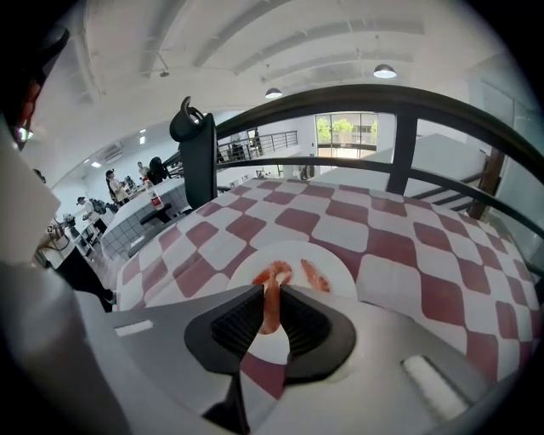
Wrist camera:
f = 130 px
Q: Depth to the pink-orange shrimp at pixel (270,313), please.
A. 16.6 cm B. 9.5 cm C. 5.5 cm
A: B. 9.5 cm
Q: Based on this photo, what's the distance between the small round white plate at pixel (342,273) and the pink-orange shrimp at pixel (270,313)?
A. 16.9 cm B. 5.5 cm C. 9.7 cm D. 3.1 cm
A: C. 9.7 cm
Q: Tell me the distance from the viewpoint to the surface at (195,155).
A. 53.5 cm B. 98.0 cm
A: A. 53.5 cm
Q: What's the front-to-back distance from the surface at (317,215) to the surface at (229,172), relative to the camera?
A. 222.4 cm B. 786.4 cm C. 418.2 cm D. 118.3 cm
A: C. 418.2 cm
